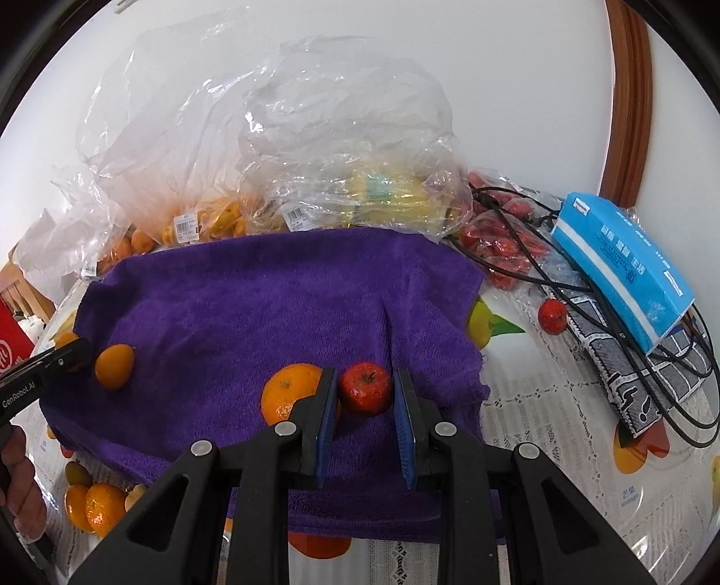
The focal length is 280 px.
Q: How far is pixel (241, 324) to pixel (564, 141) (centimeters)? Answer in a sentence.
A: I get 50.4 cm.
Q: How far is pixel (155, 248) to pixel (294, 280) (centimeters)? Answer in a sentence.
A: I get 27.7 cm.
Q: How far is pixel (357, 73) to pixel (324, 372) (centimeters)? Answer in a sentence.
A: I get 17.3 cm.
